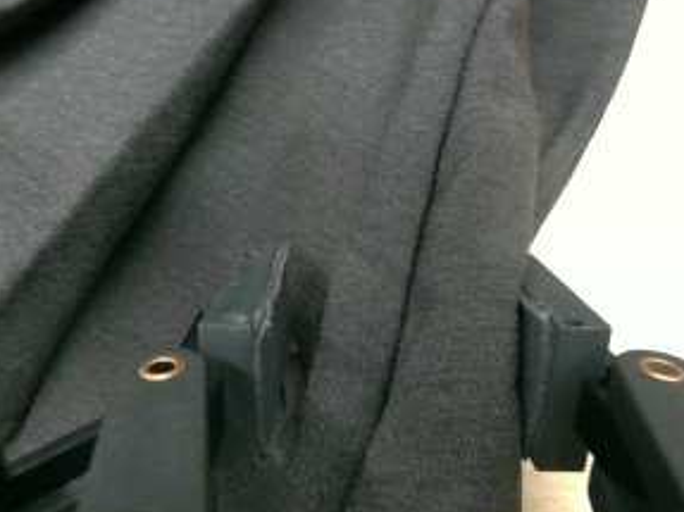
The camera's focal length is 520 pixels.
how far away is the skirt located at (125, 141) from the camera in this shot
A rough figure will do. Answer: 12 centimeters
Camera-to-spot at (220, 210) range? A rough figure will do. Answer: 12 centimeters
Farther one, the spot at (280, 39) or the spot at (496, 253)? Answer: The spot at (280, 39)
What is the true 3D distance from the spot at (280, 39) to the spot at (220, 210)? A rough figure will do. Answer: 7 centimeters
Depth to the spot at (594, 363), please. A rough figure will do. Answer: 7 centimeters
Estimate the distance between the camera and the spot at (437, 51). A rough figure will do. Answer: 12 centimeters
